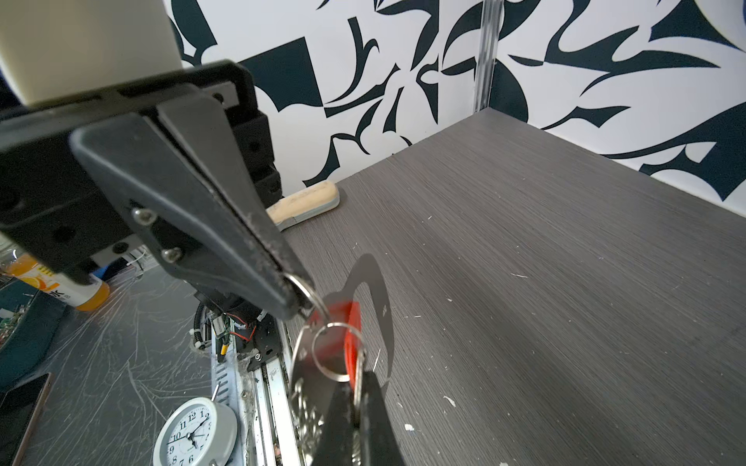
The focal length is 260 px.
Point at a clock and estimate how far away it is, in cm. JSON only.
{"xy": [195, 440], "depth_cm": 32.4}
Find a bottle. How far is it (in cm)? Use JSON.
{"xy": [84, 296], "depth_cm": 55.0}
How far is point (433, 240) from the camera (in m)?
0.498
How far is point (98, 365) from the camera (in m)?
0.477
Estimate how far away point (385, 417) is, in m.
0.070
